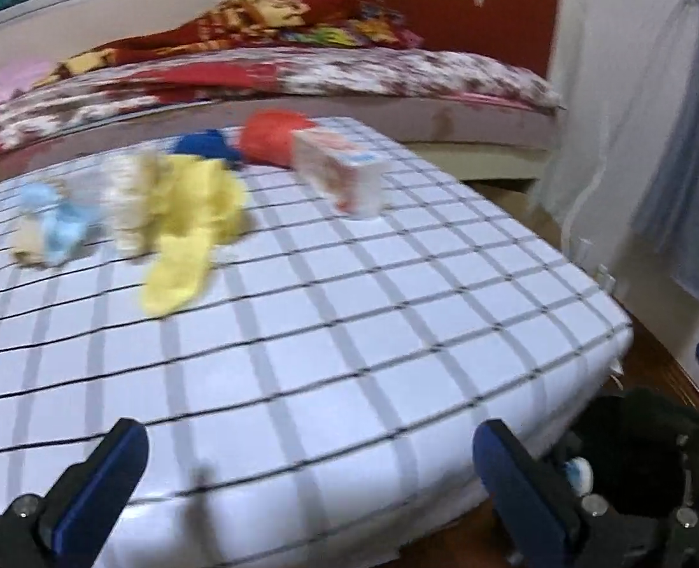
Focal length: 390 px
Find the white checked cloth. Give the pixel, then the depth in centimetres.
x=254, y=360, 19.1 cm
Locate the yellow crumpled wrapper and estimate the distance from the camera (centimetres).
x=191, y=220, 24.7 cm
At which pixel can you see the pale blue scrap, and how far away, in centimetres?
x=57, y=223, 23.4 cm
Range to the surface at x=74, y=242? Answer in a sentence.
I'd say 24.3 cm.
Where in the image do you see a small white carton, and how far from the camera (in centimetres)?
x=344, y=176, 30.0 cm
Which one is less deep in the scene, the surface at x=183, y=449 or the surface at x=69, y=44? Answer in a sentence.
That's the surface at x=183, y=449.
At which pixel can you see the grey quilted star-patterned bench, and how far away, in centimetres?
I can't see the grey quilted star-patterned bench here.
